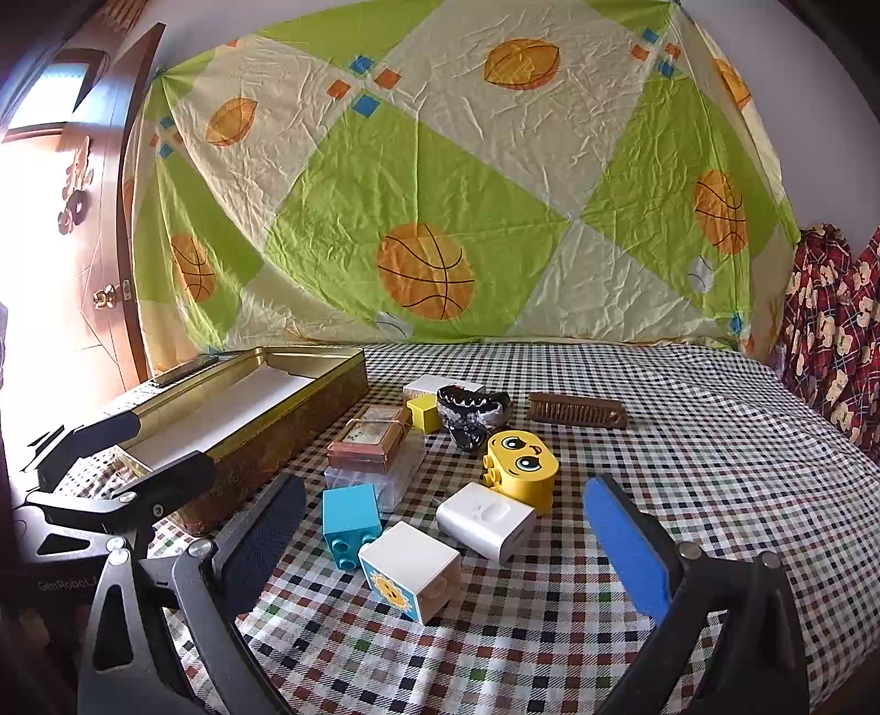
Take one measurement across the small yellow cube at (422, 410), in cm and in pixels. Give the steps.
Real size ≈ 3.7 cm
Edge pixels: (419, 396), (427, 434)
Apparent size = √((427 − 419)² + (434 − 396)²) = 39 px
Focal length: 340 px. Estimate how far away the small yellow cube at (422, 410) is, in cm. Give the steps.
Depth = focal length × real size / apparent size = 340 × 3.7 / 39 = 32.3 cm
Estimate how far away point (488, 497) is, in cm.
18.9
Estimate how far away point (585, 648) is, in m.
0.106
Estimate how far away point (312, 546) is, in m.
0.176
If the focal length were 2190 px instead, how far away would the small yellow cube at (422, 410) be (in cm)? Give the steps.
Depth = focal length × real size / apparent size = 2190 × 3.7 / 39 = 207.8 cm
